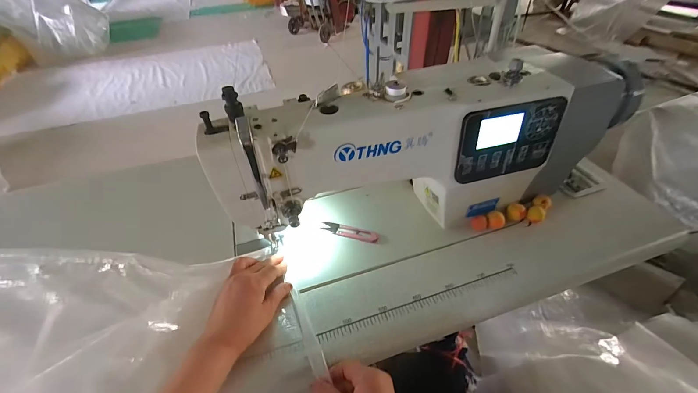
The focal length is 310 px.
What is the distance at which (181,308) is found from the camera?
1.268ft

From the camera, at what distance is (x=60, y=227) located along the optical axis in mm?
650

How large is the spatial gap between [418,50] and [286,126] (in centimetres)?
85.3

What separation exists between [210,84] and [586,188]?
2.589 meters

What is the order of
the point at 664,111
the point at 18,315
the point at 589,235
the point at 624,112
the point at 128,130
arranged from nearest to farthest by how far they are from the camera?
the point at 18,315 → the point at 624,112 → the point at 589,235 → the point at 664,111 → the point at 128,130

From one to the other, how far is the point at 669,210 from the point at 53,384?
171.4 cm

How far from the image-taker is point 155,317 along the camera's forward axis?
0.366 m

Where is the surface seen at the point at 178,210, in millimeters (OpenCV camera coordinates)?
(-312, 26, 565)

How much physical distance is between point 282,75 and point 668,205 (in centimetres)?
244.2

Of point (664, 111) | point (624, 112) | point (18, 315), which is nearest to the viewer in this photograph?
point (18, 315)

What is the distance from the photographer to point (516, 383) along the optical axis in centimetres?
60.6

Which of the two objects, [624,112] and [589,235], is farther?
[589,235]

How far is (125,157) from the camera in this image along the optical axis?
219.7 centimetres

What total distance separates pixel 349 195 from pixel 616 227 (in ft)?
1.441

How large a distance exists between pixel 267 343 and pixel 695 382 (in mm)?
770

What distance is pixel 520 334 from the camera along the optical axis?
0.753m

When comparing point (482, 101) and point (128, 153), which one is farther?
point (128, 153)

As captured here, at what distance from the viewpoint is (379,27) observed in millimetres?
1731

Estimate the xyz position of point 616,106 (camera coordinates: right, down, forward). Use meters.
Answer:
(0.373, -0.126, 0.432)

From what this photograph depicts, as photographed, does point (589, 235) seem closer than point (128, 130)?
Yes

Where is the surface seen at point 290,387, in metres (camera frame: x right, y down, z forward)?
(-0.069, 0.227, 0.367)

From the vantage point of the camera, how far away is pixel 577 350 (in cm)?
66.7

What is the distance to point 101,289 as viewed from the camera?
34.4 centimetres
